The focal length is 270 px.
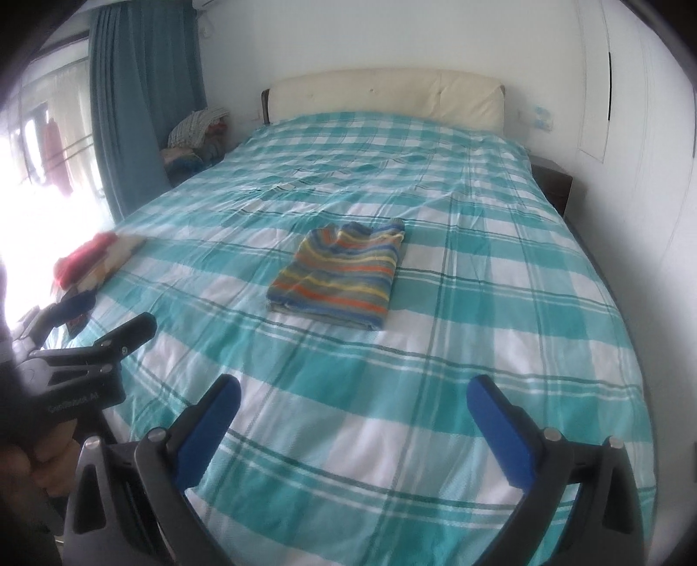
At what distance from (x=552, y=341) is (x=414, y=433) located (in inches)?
9.55

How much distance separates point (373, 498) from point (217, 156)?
2.450 meters

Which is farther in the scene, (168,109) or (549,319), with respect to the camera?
(168,109)

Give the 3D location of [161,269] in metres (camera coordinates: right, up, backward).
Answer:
(-0.455, 0.068, -0.520)

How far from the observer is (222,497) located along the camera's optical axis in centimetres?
19.6

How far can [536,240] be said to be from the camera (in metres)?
0.476

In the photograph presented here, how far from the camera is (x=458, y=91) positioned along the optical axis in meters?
1.110

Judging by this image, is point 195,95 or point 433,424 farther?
point 195,95

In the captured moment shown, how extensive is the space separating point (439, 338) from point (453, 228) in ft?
0.961

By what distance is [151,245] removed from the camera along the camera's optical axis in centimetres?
62.9

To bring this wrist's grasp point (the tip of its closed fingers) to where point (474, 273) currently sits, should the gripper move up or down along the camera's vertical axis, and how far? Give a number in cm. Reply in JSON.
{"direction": "up", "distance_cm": 7.7}

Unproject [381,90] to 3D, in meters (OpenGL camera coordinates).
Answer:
(0.175, 1.226, -1.233)

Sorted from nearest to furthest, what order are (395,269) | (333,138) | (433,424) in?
(433,424)
(395,269)
(333,138)

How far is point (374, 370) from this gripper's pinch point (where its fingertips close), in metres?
0.189

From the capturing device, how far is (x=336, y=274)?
43.3 cm

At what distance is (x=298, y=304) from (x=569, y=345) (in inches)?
16.13

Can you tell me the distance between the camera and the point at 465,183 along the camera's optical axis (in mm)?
754

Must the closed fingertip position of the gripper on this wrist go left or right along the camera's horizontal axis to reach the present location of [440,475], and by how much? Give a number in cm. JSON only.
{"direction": "right", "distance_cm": 8.6}

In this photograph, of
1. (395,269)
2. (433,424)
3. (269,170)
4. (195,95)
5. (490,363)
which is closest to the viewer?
(433,424)

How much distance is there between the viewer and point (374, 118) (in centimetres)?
126.7

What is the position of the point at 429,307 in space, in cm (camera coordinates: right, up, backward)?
(11.2, -1.4, -37.5)

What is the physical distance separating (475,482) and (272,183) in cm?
99.4

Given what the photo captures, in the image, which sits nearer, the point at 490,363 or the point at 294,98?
the point at 490,363

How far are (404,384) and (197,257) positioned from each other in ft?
1.691

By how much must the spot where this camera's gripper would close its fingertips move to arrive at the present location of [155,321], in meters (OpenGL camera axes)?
(-0.128, 0.021, -0.009)

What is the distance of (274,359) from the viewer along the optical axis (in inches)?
12.97

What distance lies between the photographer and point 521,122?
1.204 m
